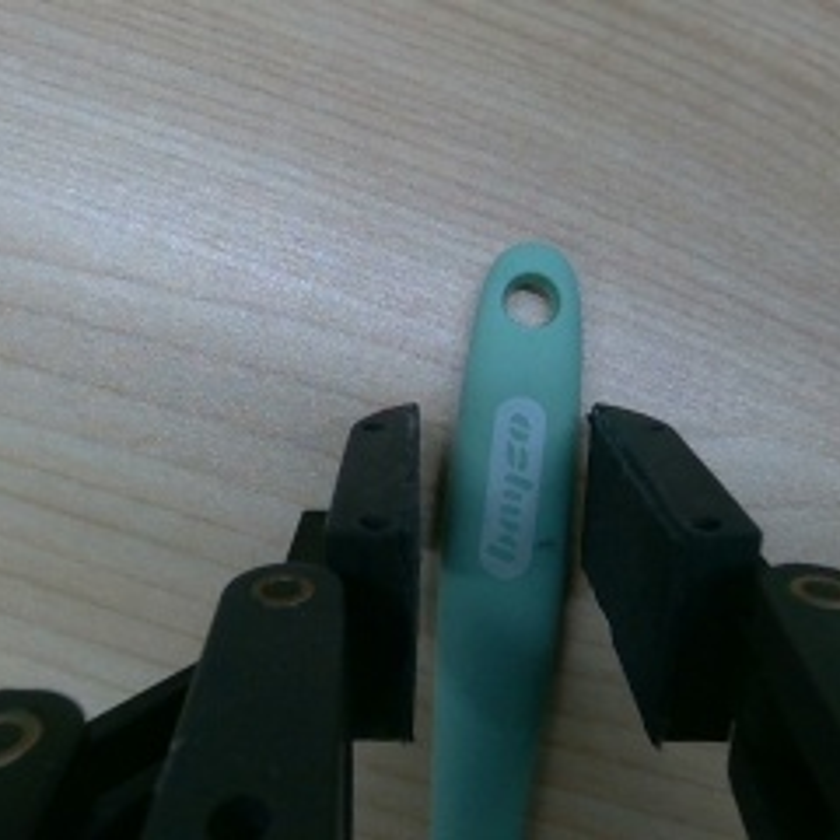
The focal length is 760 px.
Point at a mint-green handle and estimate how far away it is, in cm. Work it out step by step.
Position in the image: (505, 526)
Opposite edges: (445, 537), (567, 548)
Span in pixels = sqrt((567 - 445)**2 + (548 - 537)**2) = 122 px
True span ~ 1.5 cm
Depth = focal length * true span / span in pixels = 760 * 1.5 / 122 = 9.3 cm
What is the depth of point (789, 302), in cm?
11.5
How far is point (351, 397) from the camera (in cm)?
11.5
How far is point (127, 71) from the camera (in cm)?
11.7
